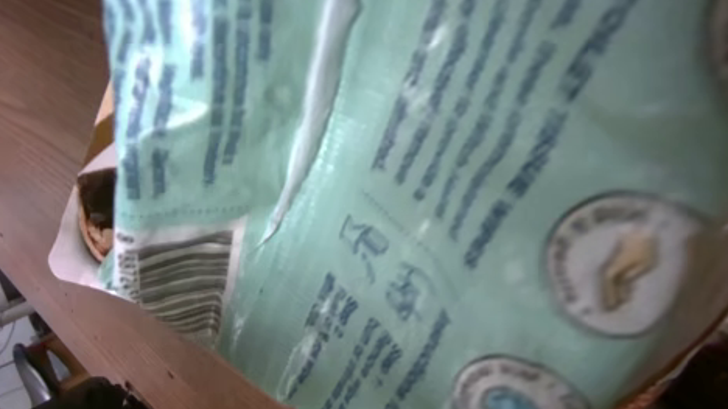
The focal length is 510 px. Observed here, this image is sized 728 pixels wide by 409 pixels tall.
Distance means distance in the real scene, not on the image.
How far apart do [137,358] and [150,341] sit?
0.136 ft

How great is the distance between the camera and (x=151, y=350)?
290 millimetres

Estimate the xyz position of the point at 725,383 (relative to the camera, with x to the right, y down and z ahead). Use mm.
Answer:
(61, 30, 81)

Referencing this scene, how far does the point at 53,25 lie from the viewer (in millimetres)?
214

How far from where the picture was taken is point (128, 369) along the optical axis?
0.340 m

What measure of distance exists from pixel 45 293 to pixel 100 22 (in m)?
0.330

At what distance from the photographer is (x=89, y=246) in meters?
0.135

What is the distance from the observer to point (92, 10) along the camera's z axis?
0.606 ft

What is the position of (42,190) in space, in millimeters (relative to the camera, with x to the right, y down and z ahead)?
(-198, -8, 317)

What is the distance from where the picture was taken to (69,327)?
16.51 inches

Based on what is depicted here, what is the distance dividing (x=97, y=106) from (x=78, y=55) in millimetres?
21

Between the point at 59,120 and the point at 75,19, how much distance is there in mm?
71

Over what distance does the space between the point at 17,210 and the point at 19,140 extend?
100 millimetres

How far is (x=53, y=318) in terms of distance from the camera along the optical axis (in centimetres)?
44.5

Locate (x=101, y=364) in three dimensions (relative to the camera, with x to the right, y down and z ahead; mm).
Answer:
(-201, 123, 389)

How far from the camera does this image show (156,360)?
29.2cm

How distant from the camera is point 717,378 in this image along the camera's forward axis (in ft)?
0.268
